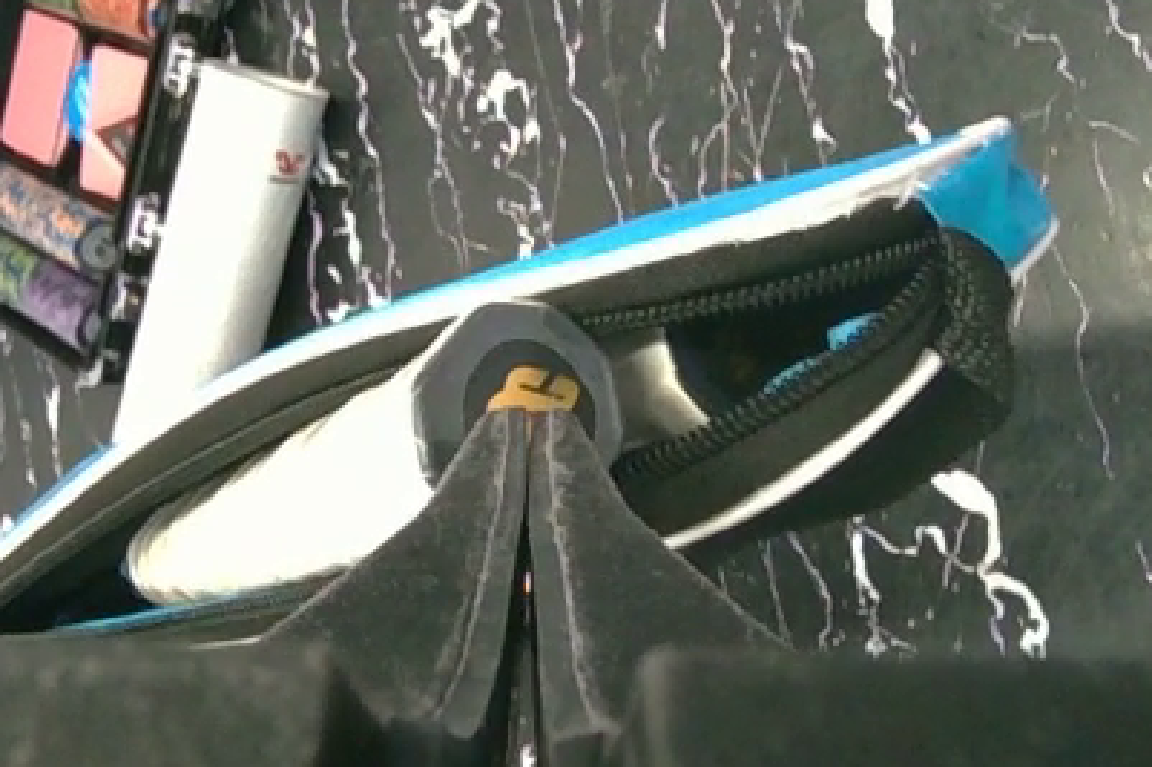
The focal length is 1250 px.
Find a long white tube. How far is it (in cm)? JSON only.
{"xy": [228, 236], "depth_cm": 64.1}
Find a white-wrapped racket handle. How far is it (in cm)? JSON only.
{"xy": [271, 507], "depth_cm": 21.9}
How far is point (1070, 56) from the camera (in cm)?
42.9
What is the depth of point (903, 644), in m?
0.455
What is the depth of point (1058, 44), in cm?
43.2
